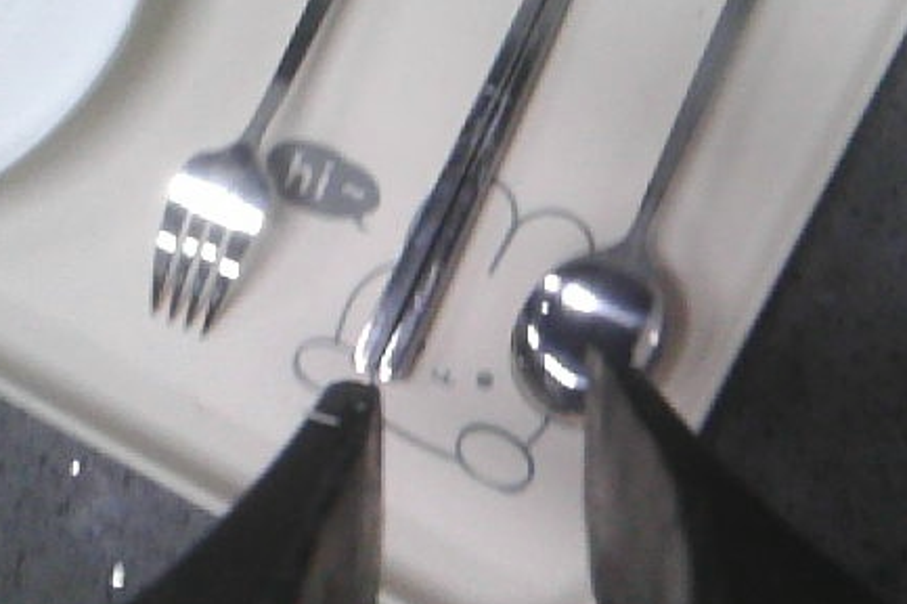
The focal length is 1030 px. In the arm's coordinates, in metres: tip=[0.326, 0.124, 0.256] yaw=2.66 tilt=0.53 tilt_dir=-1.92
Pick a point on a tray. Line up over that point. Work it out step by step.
Tray: at (19, 284)
Where the gripper would land: (540, 393)
Gap right in the image ≈ -0.136 m
Gap up in the image ≈ 0.032 m
Image right, in the arm's axes = (cos(yaw), sin(yaw)) = (cos(2.66), sin(2.66)) = (-0.886, 0.463)
Image up, in the arm's axes = (-sin(yaw), cos(yaw)) = (-0.463, -0.886)
Move = gap right * image right + gap up * image up = -0.136 * (-0.886, 0.463) + 0.032 * (-0.463, -0.886) = (0.106, -0.091) m
New position = tip + move = (0.326, 0.124) + (0.106, -0.091) = (0.432, 0.033) m
Length of the move = sqrt(0.106^2 + (-0.091)^2) = 0.140 m
Lined up before moving (within 0.02 m)? 0.140 >= 0.02, so no
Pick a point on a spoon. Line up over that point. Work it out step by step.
Spoon: at (600, 305)
Where the gripper would land: (540, 393)
Gap right in the image ≈ 0.016 m
Gap up in the image ≈ 0.022 m
Image right, in the arm's axes = (cos(yaw), sin(yaw)) = (cos(2.66), sin(2.66)) = (-0.886, 0.463)
Image up, in the arm's axes = (-sin(yaw), cos(yaw)) = (-0.463, -0.886)
Move = gap right * image right + gap up * image up = 0.016 * (-0.886, 0.463) + 0.022 * (-0.463, -0.886) = (-0.024, -0.012) m
New position = tip + move = (0.326, 0.124) + (-0.024, -0.012) = (0.302, 0.112) m
Length of the move = sqrt((-0.024)^2 + (-0.012)^2) = 0.027 m
Lined up before moving (within 0.02 m)? 0.027 >= 0.02, so no
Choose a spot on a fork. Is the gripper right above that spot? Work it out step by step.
Fork: at (218, 196)
Where the gripper would land: (540, 393)
Gap right in the image ≈ -0.080 m
Gap up in the image ≈ 0.052 m
Image right, in the arm's axes = (cos(yaw), sin(yaw)) = (cos(2.66), sin(2.66)) = (-0.886, 0.463)
Image up, in the arm's axes = (-sin(yaw), cos(yaw)) = (-0.463, -0.886)
Move = gap right * image right + gap up * image up = -0.080 * (-0.886, 0.463) + 0.052 * (-0.463, -0.886) = (0.047, -0.083) m
New position = tip + move = (0.326, 0.124) + (0.047, -0.083) = (0.373, 0.041) m
Length of the move = sqrt(0.047^2 + (-0.083)^2) = 0.095 m
Lined up (within 0.02 m)? 0.095 >= 0.02, so no
